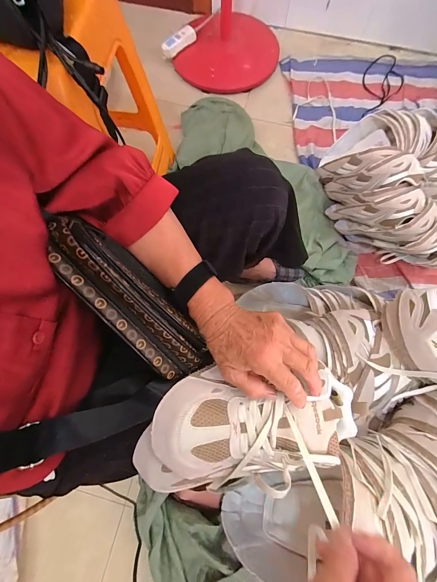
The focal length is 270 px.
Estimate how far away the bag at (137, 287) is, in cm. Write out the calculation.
Edge pixels: (43, 212), (204, 367)
True size ~ 23.3 cm
Size in pixels = sqrt((204 - 43)**2 + (367 - 212)**2) = 223 px
Depth = focal length * true size / size in pixels = 270 * 23.3 / 223 = 28.2 cm
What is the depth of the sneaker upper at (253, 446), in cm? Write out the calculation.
Edge pixels: (141, 436), (355, 435)
True size ~ 24.0 cm
Size in pixels = sqrt((355 - 141)**2 + (436 - 435)**2) = 214 px
Depth = focal length * true size / size in pixels = 270 * 24.0 / 214 = 30.3 cm
